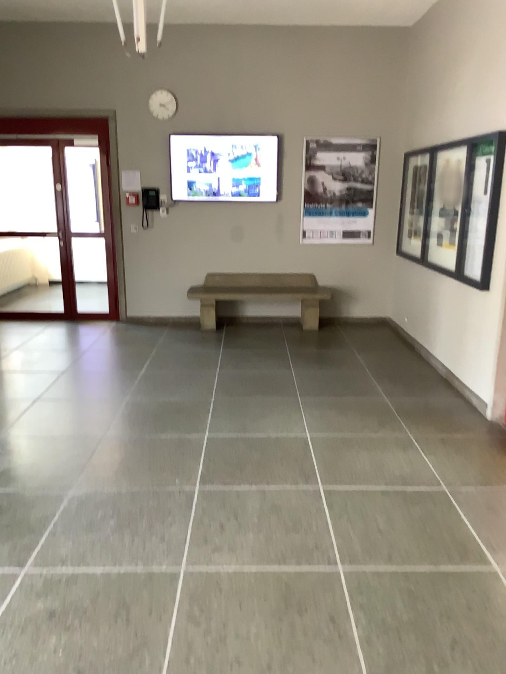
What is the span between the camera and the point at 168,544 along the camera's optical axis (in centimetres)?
259

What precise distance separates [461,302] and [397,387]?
88 cm

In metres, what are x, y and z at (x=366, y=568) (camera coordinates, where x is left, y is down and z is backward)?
(-0.50, 1.04, -2.43)

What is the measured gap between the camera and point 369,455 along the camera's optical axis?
3453 mm

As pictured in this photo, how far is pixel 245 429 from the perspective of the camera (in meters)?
3.83

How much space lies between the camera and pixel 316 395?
14.6 ft

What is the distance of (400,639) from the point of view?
2.05 metres

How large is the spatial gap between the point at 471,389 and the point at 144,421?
253 cm

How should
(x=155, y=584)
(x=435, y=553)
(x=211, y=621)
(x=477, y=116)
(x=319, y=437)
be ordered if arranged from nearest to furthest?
(x=211, y=621), (x=155, y=584), (x=435, y=553), (x=319, y=437), (x=477, y=116)

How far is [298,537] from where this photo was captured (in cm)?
265

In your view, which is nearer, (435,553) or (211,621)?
(211,621)

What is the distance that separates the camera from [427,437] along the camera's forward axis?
146 inches

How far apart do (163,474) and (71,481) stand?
0.51 metres

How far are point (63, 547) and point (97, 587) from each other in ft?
1.12

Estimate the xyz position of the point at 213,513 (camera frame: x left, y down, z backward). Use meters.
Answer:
(0.20, 0.93, -2.84)

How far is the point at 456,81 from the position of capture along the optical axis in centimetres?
461

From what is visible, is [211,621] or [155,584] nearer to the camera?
[211,621]

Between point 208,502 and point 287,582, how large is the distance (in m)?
0.71

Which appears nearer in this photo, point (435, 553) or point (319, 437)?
point (435, 553)

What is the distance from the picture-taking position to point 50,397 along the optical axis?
14.3ft

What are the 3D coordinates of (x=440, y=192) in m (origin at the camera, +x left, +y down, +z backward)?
(-1.67, -1.22, -4.96)

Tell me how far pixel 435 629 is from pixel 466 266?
3.14m

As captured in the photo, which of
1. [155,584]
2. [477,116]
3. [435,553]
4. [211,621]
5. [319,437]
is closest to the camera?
[211,621]
